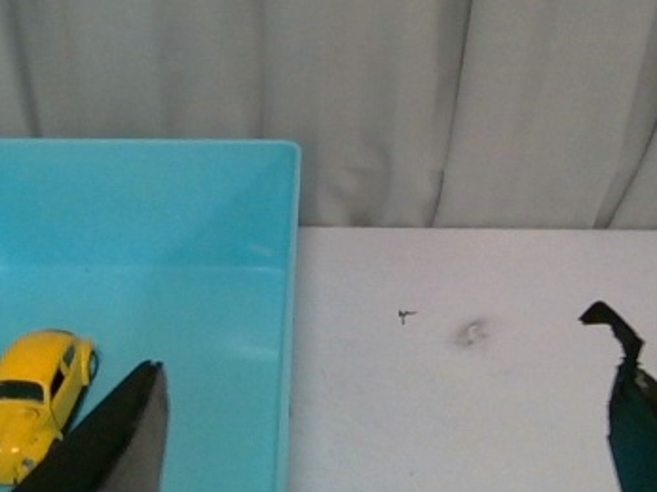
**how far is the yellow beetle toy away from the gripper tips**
13.0 inches

